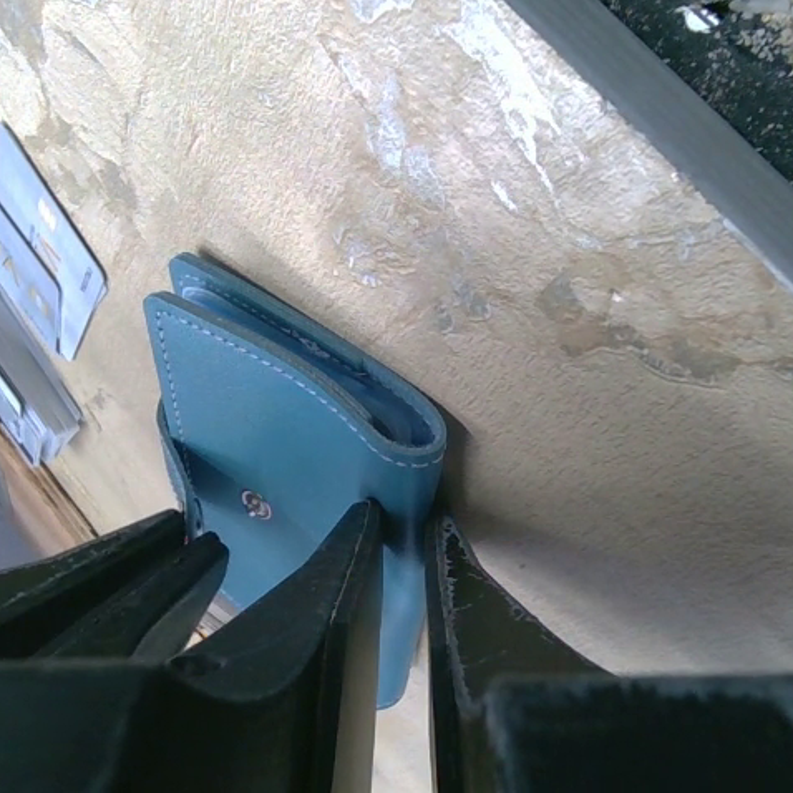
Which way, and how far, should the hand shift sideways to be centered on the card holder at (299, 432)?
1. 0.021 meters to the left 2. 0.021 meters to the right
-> 1
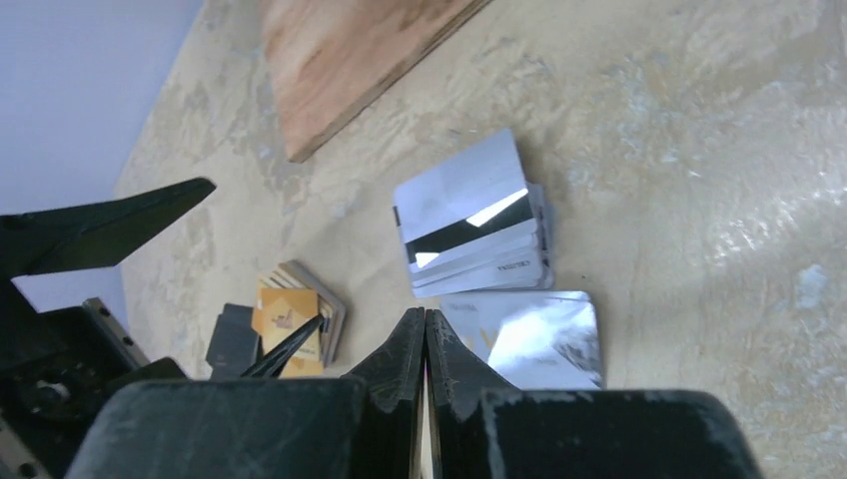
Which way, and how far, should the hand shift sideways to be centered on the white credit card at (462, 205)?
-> 0.019 meters to the right.
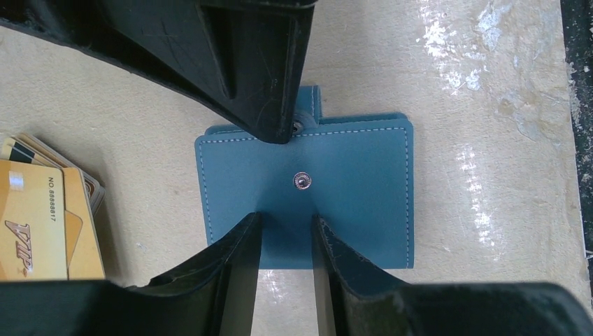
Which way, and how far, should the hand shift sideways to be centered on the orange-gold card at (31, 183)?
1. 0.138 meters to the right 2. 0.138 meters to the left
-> 2
